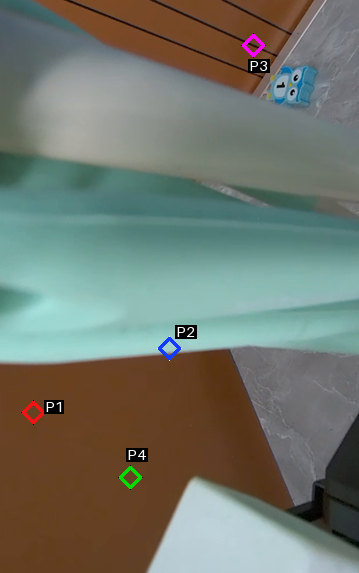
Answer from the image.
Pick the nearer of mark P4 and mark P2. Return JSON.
{"result": "mark P2"}

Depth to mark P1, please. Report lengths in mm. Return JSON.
{"result_mm": 536}

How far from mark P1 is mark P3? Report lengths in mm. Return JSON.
{"result_mm": 603}

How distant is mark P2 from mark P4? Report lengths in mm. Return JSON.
{"result_mm": 517}

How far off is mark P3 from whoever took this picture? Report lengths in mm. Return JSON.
{"result_mm": 556}

